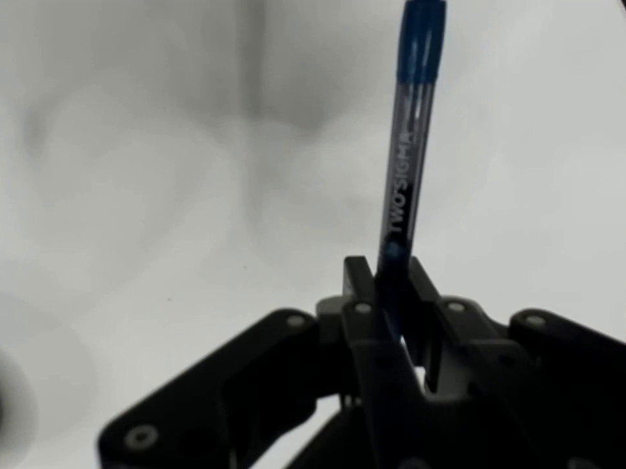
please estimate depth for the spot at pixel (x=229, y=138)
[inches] 10.0 in
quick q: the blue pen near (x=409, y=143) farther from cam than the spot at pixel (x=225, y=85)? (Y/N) N
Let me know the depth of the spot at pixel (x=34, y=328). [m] 0.302 m
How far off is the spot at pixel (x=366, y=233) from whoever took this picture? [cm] 29.1 cm
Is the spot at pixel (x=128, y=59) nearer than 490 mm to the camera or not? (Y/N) Y
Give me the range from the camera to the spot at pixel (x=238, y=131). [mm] 253 mm
